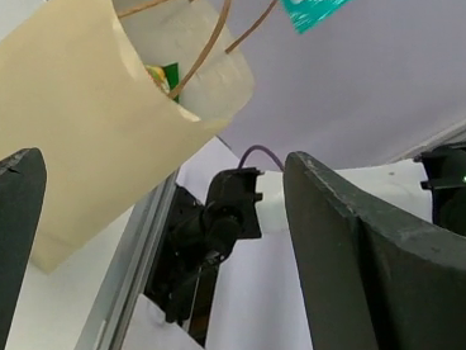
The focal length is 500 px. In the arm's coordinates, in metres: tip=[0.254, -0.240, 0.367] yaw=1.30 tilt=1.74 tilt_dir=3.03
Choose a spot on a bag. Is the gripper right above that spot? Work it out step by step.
Bag: at (66, 88)
Where the gripper would land: below the image
Gap right in the image ≈ 0.026 m
Gap up in the image ≈ 0.222 m
Image right, in the arm's axes = (cos(yaw), sin(yaw)) = (cos(1.30), sin(1.30)) = (0.267, 0.964)
Image up, in the arm's axes = (-sin(yaw), cos(yaw)) = (-0.964, 0.267)
Move = gap right * image right + gap up * image up = 0.026 * (0.267, 0.964) + 0.222 * (-0.964, 0.267) = (-0.207, 0.084) m
New position = tip + move = (0.254, -0.240) + (-0.207, 0.084) = (0.047, -0.156) m
Length of the move = sqrt((-0.207)^2 + 0.084^2) = 0.223 m
Lined up (within 0.02 m)? 0.223 >= 0.02, so no
